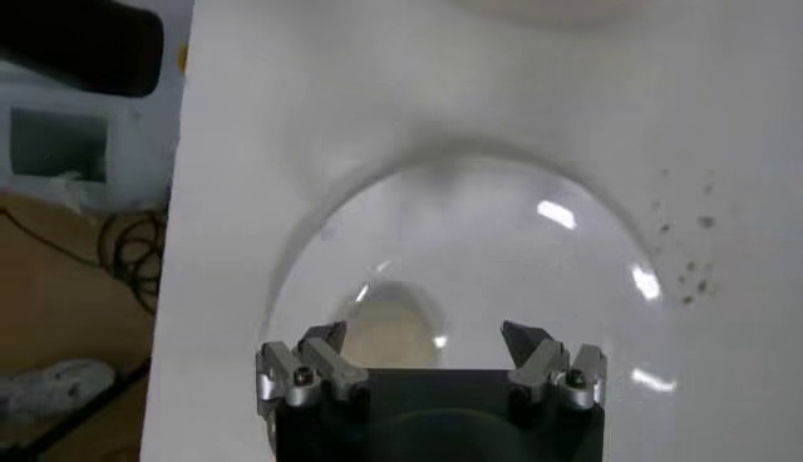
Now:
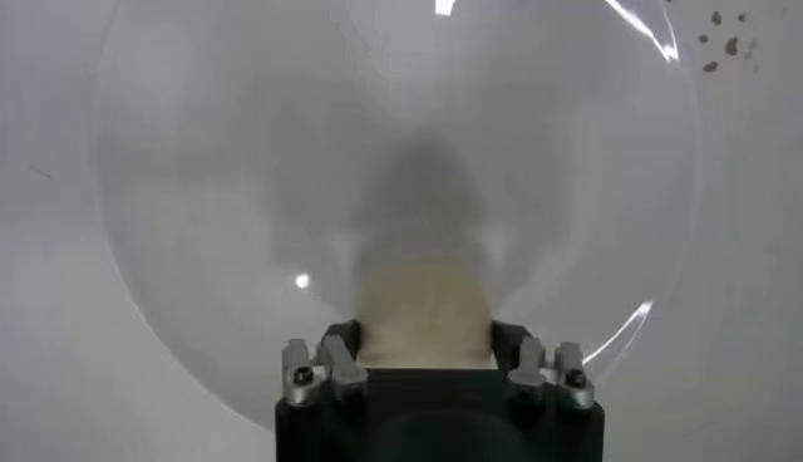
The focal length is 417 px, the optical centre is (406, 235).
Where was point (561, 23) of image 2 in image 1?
[582, 271]
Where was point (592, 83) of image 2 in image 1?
[602, 312]
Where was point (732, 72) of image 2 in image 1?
[703, 303]
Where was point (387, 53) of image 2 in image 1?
[461, 283]
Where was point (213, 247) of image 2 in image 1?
hidden
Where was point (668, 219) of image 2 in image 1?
[654, 414]
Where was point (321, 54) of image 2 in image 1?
[417, 282]
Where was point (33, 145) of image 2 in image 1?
[212, 328]
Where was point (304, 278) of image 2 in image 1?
hidden
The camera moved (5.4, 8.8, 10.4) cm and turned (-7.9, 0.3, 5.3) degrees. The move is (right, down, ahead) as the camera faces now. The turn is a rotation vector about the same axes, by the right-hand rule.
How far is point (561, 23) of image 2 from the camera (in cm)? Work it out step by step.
Match in image 1: (582, 271)
Lens distortion: small
Corrected for the turn = (582, 271) rotated by (7.9, -0.3, -5.3) degrees = (579, 197)
Shift in y = 197 - 23 = 174 px
Pixels from centre = 197 - 235 = -38 px
Depth = (focal length * move down - pixels from centre * move ahead) / shift = (417 * 8.8 - (-38) * 10.4) / 174 = (3669.6 - (-395.2)) / 174 = 4064.8 / 174 = 23.4 cm
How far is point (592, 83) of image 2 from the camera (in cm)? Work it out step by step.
Match in image 1: (602, 312)
Lens distortion: small
Corrected for the turn = (602, 312) rotated by (7.9, -0.3, -5.3) degrees = (600, 236)
Shift in y = 236 - 83 = 153 px
Pixels from centre = 236 - 235 = 1 px
Depth = (focal length * move down - pixels from centre * move ahead) / shift = (417 * 8.8 - 1 * 10.4) / 153 = (3669.6 - 10.4) / 153 = 3659.2 / 153 = 23.9 cm
